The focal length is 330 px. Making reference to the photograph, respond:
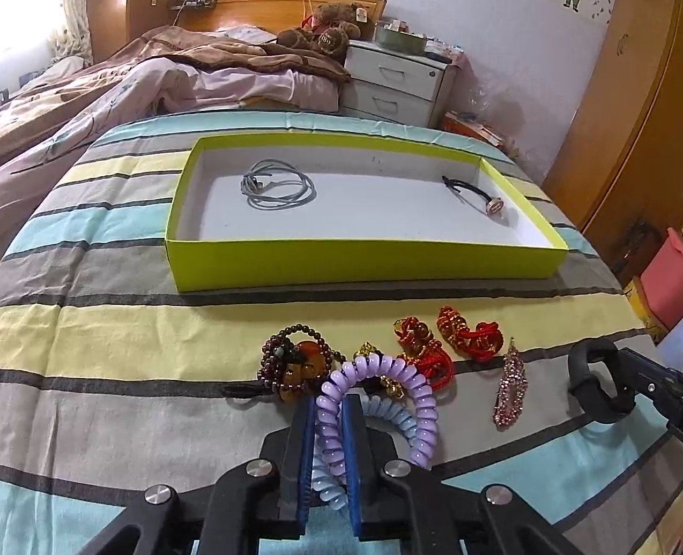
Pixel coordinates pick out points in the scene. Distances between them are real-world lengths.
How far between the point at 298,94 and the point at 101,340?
1.097m

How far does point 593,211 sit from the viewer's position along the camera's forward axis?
2.529ft

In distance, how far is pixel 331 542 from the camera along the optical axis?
0.093 metres

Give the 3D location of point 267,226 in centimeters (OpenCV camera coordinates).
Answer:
(-4.9, -3.4, 21.3)

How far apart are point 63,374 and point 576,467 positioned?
27.6 centimetres

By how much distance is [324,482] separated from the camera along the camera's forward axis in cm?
10.6

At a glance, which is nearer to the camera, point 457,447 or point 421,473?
point 421,473

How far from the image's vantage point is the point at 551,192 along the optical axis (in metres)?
1.248

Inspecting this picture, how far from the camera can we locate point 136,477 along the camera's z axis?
9.5 centimetres

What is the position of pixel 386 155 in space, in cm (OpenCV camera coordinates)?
(4.3, -11.7, 29.8)

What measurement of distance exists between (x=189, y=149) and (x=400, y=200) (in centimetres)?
21.5

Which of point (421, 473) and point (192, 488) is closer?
point (421, 473)

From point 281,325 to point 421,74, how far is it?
1.248m

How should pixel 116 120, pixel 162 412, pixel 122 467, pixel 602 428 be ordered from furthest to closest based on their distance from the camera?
pixel 116 120, pixel 602 428, pixel 162 412, pixel 122 467

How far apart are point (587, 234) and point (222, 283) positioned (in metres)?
1.050

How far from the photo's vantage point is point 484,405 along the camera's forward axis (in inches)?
5.86

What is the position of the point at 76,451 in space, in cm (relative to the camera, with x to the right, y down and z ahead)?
(-11.5, 7.1, 9.3)

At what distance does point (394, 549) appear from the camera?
0.094 meters

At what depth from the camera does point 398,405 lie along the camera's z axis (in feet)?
0.435

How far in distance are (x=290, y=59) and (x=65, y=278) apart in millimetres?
1176

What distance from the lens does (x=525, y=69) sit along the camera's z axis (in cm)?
117.6

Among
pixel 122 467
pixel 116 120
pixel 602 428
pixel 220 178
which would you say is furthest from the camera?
pixel 116 120

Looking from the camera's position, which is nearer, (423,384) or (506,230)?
(423,384)
